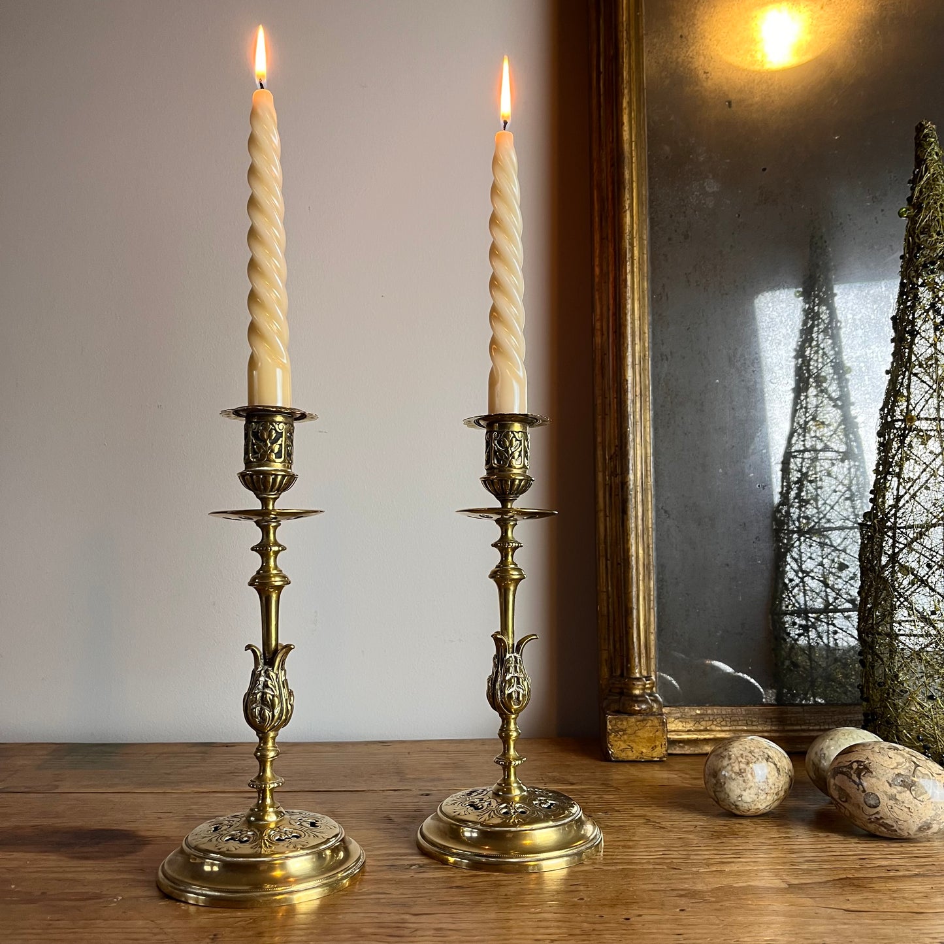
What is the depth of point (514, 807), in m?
0.604
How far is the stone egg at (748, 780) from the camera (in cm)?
65.4
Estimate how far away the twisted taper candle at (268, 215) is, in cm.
54.6
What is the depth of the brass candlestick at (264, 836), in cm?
54.8
